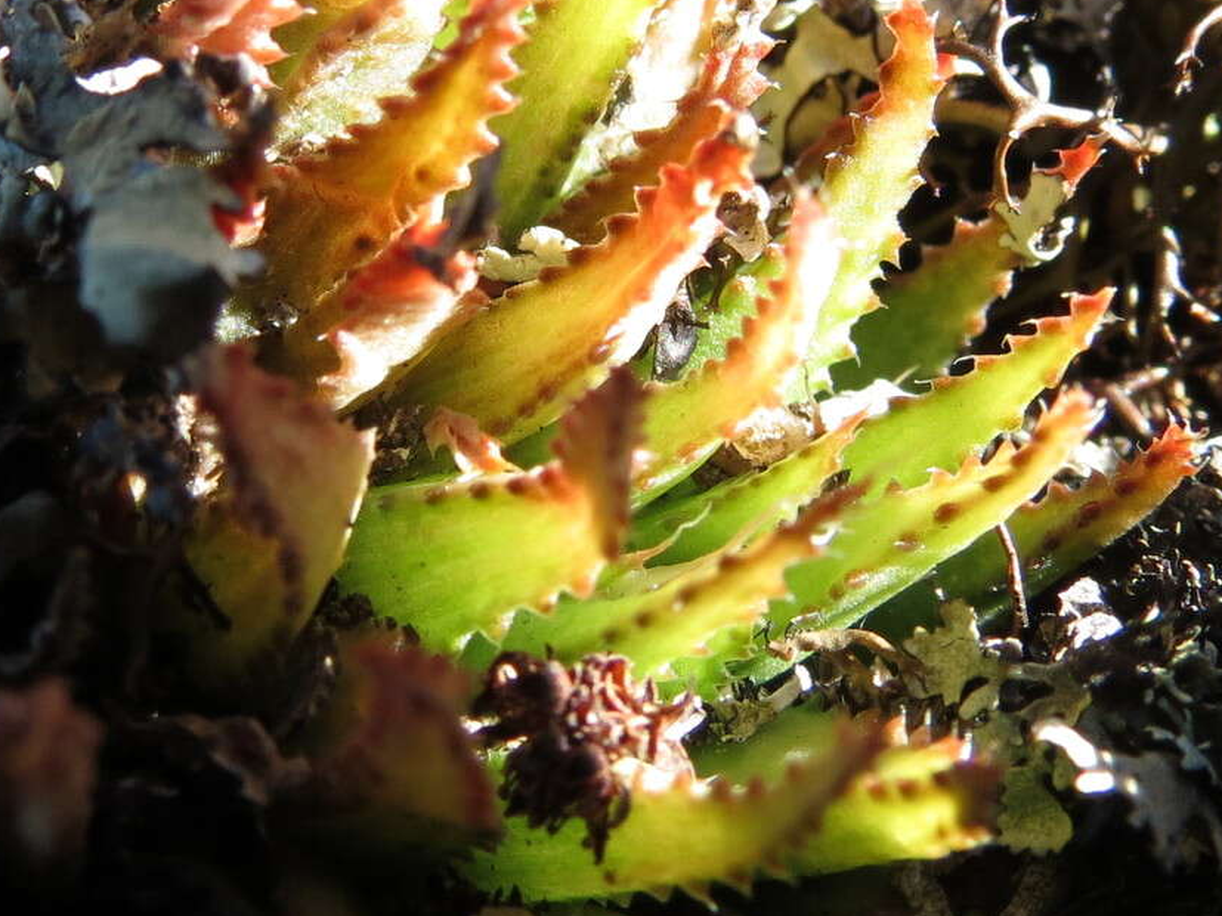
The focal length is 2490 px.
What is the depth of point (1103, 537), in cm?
12.1
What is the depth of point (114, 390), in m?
0.10
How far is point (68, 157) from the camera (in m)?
0.10
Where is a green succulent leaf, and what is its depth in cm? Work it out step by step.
Position in the image: (760, 816)
Edge pixels: (470, 876), (990, 773)
Size in pixels = √((990 − 470)² + (876 − 773)²) = 530 px
Real size ≈ 2.2 cm
Distance = focal length × real size ÷ size in pixels = 2490 × 2.2 ÷ 530 = 10.3 cm
